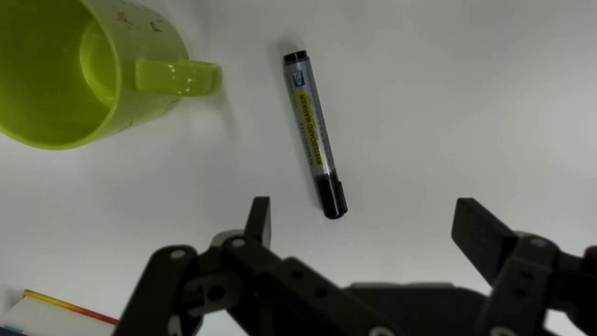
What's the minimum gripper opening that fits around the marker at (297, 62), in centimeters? 1.8 centimeters
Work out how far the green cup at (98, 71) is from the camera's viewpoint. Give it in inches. 10.0 inches
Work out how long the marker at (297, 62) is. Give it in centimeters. 12.6 centimeters
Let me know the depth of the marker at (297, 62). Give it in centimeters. 23.3 centimeters
